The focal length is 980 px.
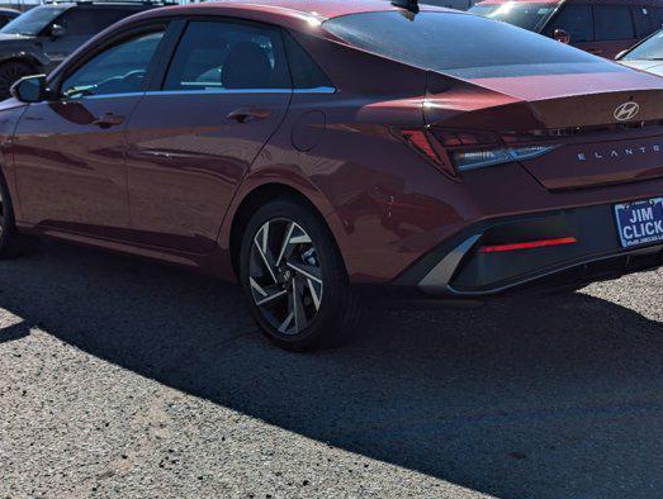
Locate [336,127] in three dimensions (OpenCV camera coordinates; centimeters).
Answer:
(2, -53, 426)

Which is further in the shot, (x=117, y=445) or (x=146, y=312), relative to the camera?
(x=146, y=312)

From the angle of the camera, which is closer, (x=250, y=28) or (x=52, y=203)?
(x=250, y=28)

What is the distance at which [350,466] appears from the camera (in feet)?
11.3

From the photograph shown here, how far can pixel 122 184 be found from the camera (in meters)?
5.39

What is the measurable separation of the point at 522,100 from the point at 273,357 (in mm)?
1668

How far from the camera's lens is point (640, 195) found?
13.8 ft

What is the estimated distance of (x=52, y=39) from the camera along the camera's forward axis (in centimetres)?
1799

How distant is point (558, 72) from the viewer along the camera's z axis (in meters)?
4.42

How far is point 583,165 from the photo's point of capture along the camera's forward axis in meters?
4.05

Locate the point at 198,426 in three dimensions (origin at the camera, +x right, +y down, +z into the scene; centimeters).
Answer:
(-52, 69, 382)

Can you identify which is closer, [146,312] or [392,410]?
[392,410]

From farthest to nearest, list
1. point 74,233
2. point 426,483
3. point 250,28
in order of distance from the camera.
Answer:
point 74,233 > point 250,28 > point 426,483

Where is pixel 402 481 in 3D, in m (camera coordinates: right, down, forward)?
(0.24, 0.79, 3.33)

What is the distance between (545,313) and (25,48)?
48.4 feet

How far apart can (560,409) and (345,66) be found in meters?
1.76

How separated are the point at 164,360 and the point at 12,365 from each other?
689 mm

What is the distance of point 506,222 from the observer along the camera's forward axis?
387 cm

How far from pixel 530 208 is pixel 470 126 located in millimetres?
403

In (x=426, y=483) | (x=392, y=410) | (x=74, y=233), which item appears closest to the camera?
(x=426, y=483)

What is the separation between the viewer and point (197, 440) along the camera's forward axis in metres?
3.69

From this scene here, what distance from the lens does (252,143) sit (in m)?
4.61

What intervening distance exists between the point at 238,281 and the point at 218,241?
0.23m
